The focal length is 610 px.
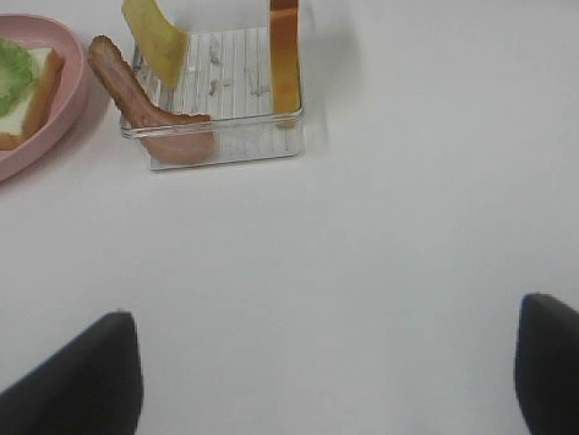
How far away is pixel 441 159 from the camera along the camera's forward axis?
1.476 ft

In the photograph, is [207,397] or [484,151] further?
[484,151]

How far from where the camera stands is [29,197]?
0.47m

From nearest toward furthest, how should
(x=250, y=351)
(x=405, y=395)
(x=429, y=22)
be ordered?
(x=405, y=395) < (x=250, y=351) < (x=429, y=22)

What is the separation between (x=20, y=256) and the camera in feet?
1.43

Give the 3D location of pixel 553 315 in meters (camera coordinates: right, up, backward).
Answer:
(0.046, -0.017, -0.107)

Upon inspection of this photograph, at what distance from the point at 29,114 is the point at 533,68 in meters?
0.41

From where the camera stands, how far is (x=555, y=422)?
0.346ft

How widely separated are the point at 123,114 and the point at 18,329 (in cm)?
15.8

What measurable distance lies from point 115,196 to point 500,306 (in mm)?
281

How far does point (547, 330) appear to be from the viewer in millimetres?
106

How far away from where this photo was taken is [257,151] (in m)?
0.46

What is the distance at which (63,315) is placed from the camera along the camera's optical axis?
40.3 centimetres

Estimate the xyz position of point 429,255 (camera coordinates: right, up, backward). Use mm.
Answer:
(92, -25, -399)

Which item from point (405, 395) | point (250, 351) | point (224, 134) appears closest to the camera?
point (405, 395)

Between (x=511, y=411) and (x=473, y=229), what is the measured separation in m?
0.12

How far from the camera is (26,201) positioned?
0.47m

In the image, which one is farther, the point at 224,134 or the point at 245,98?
the point at 245,98

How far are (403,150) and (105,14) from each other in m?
0.34

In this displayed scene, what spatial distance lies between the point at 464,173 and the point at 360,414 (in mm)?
192

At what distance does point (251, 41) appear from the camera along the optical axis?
56.3cm

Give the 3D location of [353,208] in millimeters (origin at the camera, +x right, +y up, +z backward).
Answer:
(45, 6, -430)

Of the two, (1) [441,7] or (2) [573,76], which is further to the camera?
(1) [441,7]
